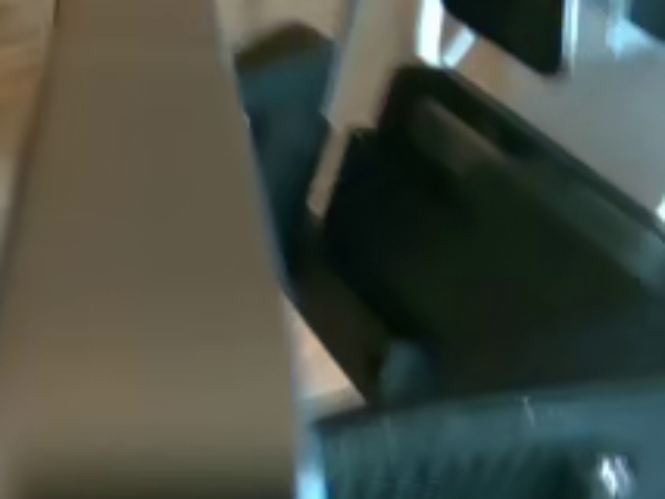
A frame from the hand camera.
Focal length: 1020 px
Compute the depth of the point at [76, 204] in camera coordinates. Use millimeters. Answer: 60 mm
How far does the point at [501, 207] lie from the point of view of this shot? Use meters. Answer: 0.207 m
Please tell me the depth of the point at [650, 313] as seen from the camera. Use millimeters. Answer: 174 mm
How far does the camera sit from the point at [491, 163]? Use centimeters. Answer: 21.2 cm
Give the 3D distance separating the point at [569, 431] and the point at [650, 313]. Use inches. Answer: 1.0 in
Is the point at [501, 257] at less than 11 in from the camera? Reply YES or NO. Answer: YES
